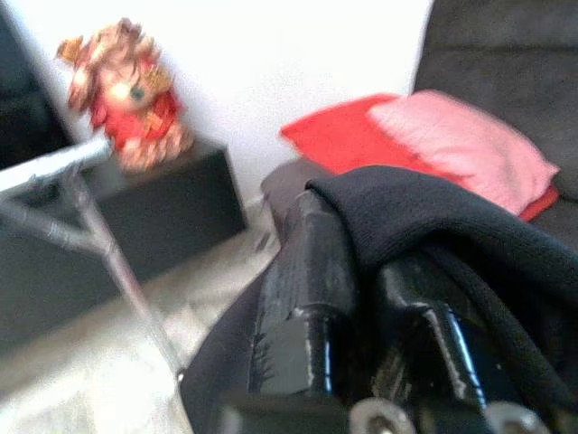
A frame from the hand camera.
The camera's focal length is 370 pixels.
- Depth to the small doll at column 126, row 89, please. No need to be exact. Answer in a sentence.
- The estimated depth of the small doll at column 126, row 89 from the camera is 103 cm.
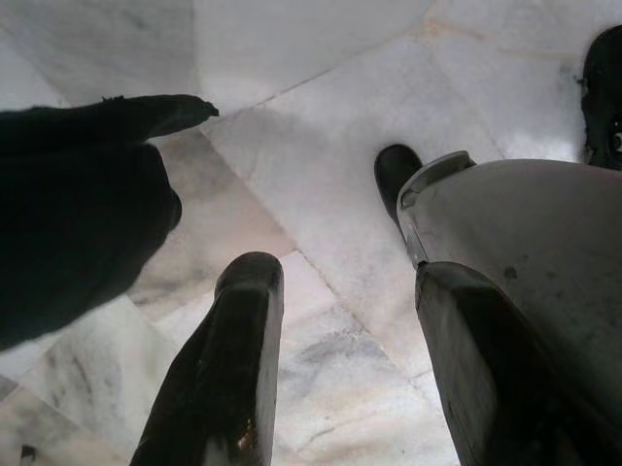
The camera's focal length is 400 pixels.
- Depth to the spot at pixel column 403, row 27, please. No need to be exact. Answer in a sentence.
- The estimated depth of the spot at pixel column 403, row 27 from the camera is 53 cm.
